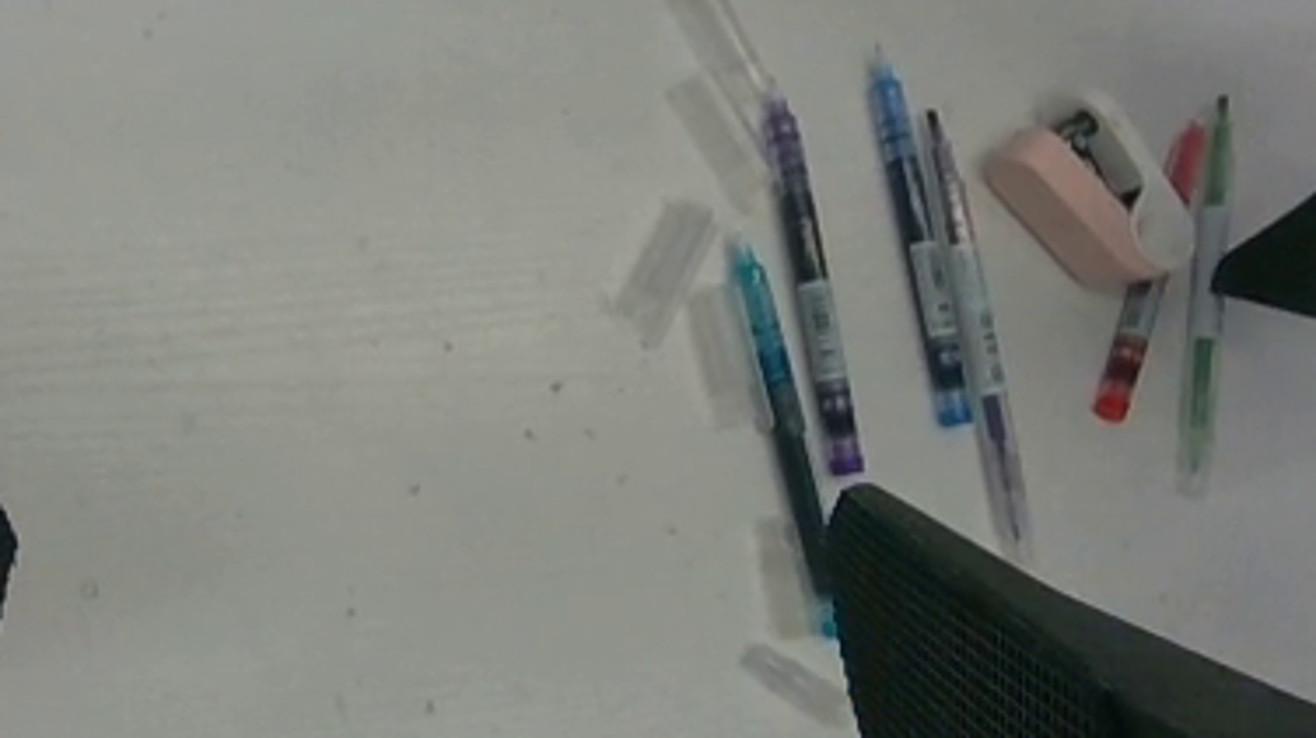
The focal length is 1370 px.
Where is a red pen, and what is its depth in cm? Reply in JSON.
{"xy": [1135, 323], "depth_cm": 45.0}
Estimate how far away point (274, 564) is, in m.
0.345
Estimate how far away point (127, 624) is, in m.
0.331
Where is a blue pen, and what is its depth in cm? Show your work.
Pixel: (894, 131)
Endpoints: (879, 50), (959, 426)
Size in pixels = √((959 − 879)² + (426 − 50)²) = 384 px
Actual size ≈ 12.3 cm
Depth = focal length × actual size ÷ size in pixels = 1370 × 12.3 ÷ 384 = 43.9 cm
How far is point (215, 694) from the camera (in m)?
0.336
